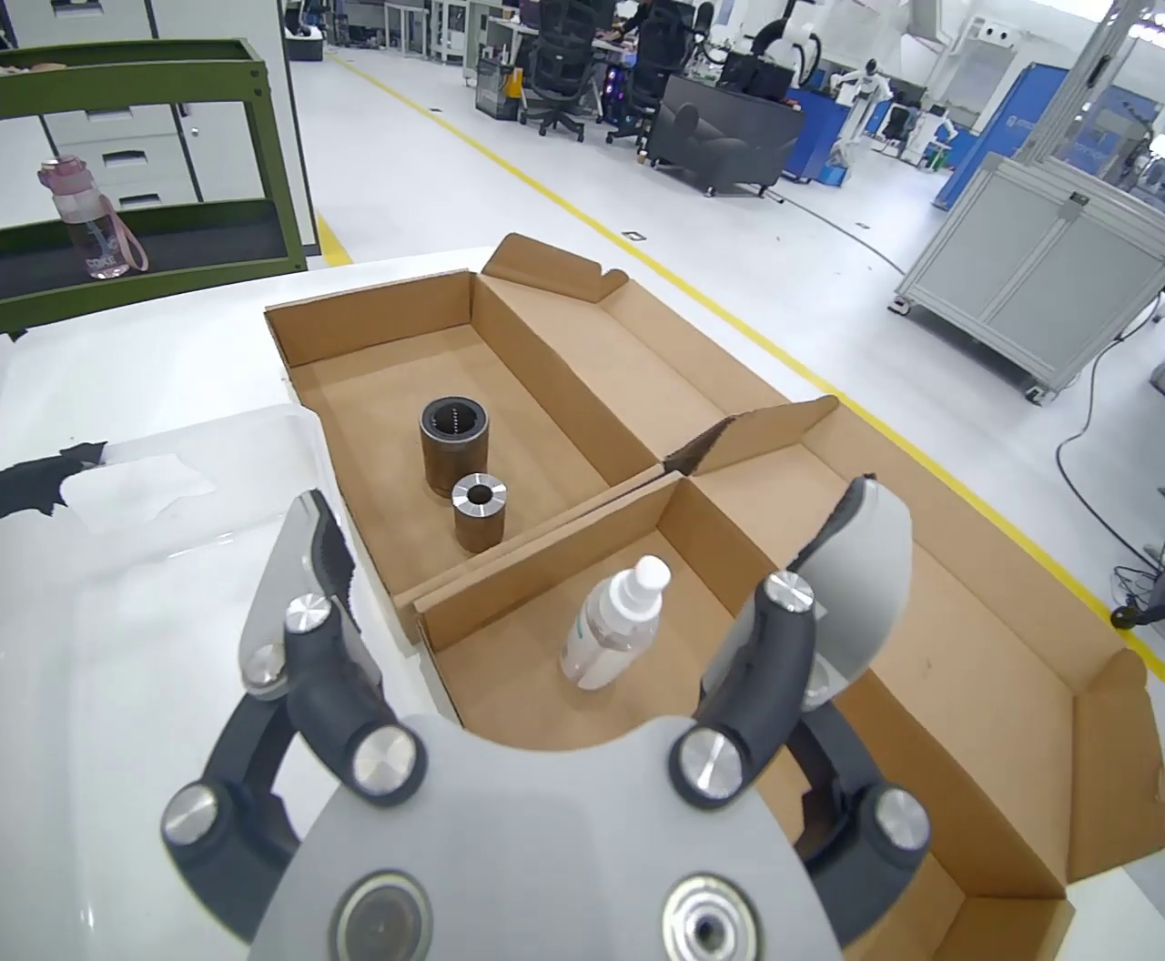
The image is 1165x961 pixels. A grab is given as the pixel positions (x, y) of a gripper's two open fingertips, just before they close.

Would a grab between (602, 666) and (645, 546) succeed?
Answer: Yes

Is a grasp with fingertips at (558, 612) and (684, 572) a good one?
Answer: Yes

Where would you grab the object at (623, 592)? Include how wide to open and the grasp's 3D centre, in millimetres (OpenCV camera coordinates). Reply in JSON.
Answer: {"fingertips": [[564, 629], [688, 581]], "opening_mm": 69, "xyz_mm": [27, 69, 209]}

